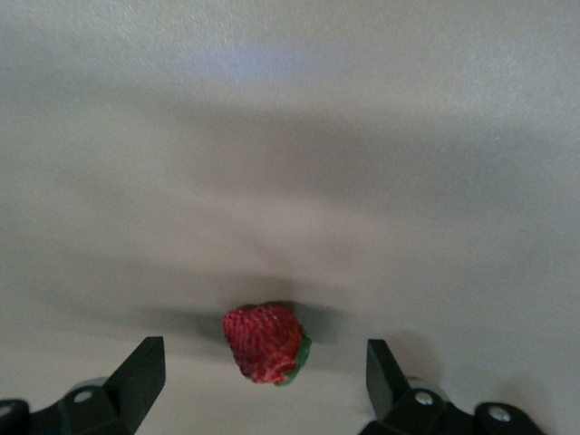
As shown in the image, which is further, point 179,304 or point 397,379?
point 179,304

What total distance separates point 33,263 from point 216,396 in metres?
0.11

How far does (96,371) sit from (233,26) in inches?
6.64

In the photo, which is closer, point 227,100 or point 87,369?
point 227,100

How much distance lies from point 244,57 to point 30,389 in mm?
190

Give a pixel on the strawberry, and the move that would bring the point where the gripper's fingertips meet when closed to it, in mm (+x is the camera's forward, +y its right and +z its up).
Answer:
[265, 343], offset (-22, 0, 10)

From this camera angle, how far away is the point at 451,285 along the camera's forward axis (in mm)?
157

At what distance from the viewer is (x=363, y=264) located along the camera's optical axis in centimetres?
15.2

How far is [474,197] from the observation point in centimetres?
14.2

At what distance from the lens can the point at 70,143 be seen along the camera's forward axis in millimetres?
131

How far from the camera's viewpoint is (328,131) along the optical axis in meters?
0.13

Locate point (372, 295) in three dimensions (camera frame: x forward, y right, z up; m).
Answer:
(0.158, 0.036, -0.035)

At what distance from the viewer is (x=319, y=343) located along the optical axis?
0.550ft

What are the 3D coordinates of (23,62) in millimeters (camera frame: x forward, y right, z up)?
(121, -93, 54)

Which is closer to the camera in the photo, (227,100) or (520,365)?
(227,100)

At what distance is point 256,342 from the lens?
0.14 meters

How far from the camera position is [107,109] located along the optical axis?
0.13 m

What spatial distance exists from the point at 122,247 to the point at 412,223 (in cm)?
12.2
